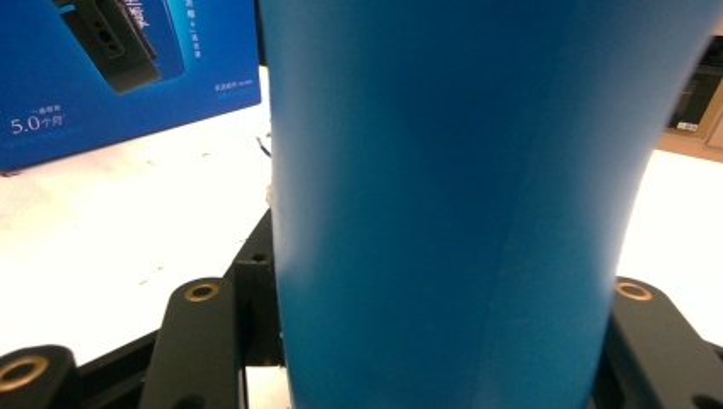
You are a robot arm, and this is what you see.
**Question:** Is distance camera to point [643, 26] smaller than 5 cm? True or false?
**Answer:** True

**Question:** Please compare point [185, 264] and point [650, 184] and say which is nearer to the camera.
**Answer:** Point [185, 264]

**Question:** So how far away from us is point [171, 111] in this picture?
**Answer:** 35.5 cm

**Question:** Estimate depth: point [43, 101].
**Answer:** 27.6 cm

**Question:** Tell me how much more distant point [46, 80] is than point [561, 375].
**Answer:** 21.8 cm

**Question:** what is distance between point [650, 184] and point [561, 375]
**Answer:** 28.4 cm

